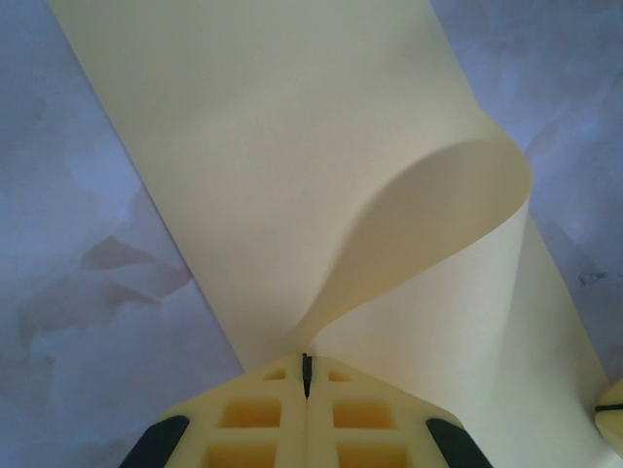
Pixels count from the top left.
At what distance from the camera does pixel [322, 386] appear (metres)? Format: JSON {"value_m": 0.074}
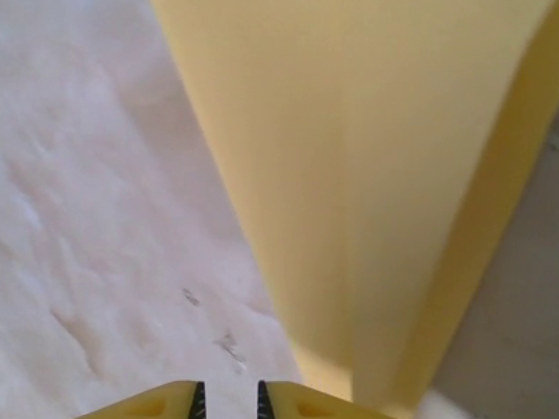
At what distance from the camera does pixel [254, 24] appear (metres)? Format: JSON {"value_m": 0.108}
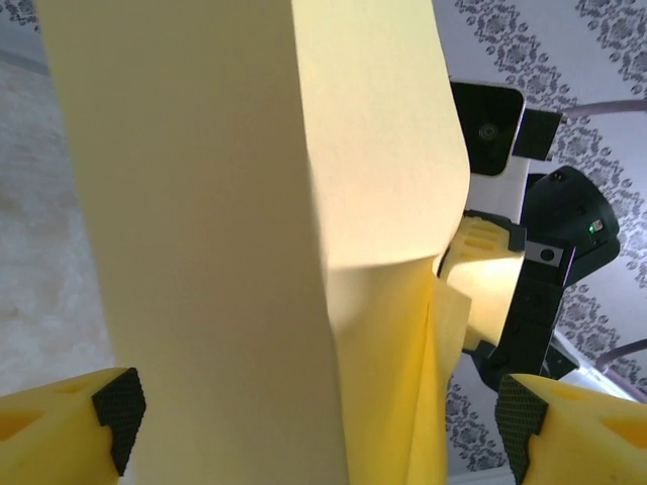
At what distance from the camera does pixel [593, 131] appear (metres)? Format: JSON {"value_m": 0.622}
